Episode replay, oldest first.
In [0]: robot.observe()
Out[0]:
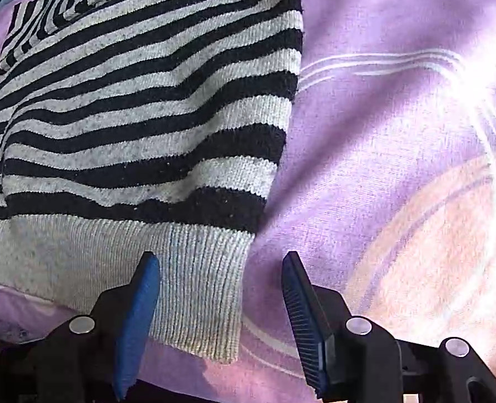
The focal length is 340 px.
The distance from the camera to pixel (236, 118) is 14 centimetres.
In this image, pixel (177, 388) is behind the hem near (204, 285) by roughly 3 centimetres.
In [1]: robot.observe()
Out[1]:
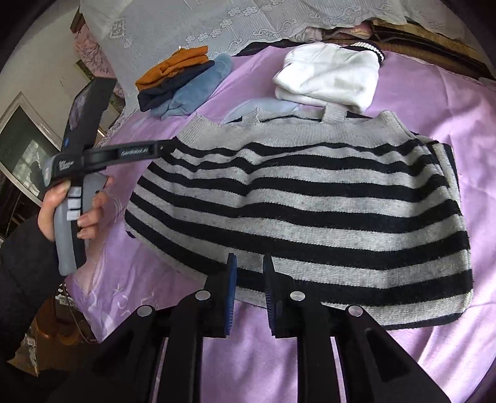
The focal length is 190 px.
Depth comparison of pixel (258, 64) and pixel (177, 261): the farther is pixel (258, 64).
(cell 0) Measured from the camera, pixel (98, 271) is 15 centimetres away.
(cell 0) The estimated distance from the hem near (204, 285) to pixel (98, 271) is 6 centimetres.
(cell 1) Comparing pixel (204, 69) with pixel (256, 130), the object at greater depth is pixel (204, 69).
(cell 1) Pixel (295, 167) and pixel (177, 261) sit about 15 centimetres from each other.
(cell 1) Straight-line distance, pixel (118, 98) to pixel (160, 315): 197 centimetres.
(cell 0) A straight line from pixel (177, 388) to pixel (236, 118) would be 14 centimetres long.
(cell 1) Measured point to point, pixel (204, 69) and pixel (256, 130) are 36 centimetres apart.
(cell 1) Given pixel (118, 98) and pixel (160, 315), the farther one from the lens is pixel (118, 98).
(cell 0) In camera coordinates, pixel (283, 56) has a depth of 15 centimetres.
